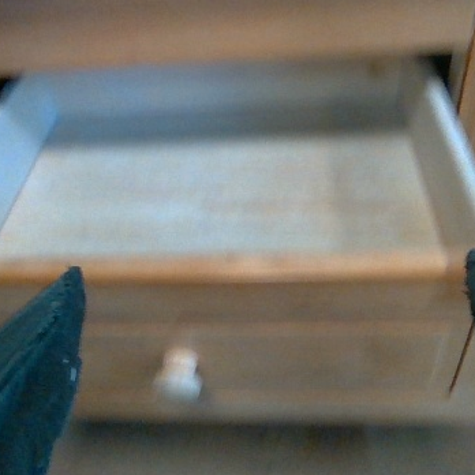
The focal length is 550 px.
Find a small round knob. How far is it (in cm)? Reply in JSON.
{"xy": [180, 373], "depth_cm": 28.3}
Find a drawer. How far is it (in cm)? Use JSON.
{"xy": [332, 352], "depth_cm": 27.5}
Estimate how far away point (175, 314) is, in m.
0.264
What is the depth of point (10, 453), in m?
0.073
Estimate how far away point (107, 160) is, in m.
0.496
